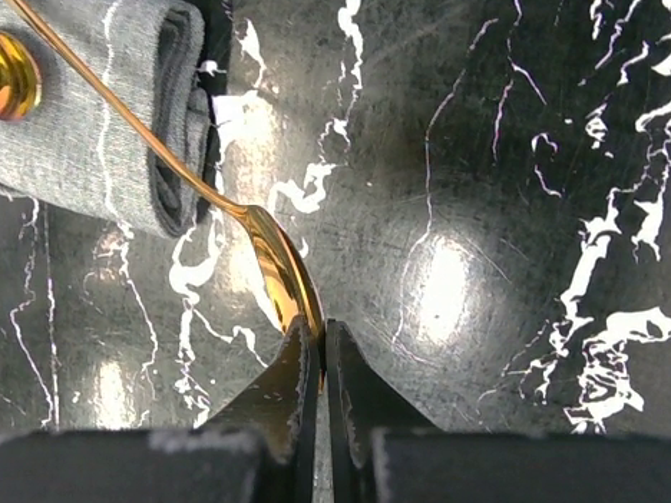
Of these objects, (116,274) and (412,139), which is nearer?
(412,139)

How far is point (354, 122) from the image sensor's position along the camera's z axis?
20.9cm

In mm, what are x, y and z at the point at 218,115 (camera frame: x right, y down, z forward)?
(-46, -54, 222)

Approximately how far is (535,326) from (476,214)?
1.96 inches

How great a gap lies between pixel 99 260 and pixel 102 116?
0.08m

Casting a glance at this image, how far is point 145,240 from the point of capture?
251 mm

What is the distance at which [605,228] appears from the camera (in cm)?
19.7

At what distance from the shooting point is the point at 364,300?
0.23m

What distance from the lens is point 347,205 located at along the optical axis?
22.0cm

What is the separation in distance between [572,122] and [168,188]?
0.15 metres

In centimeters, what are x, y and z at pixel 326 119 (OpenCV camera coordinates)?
(-0.4, -5.0, 21.1)

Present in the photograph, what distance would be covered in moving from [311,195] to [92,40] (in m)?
0.10

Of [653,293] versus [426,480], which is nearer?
[426,480]

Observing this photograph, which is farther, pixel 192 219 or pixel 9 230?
pixel 9 230

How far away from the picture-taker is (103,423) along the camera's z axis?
29.9 cm

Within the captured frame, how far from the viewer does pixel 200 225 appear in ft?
0.79

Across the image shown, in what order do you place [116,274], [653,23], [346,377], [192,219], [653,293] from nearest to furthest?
[346,377]
[653,23]
[653,293]
[192,219]
[116,274]

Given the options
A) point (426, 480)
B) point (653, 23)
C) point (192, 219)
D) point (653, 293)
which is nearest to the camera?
point (426, 480)

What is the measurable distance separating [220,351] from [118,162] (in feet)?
0.33

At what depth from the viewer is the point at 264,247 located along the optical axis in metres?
0.15

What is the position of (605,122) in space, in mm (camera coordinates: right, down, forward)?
(90, -43, 186)

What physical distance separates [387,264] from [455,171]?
0.04 metres

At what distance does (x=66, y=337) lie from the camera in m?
0.28
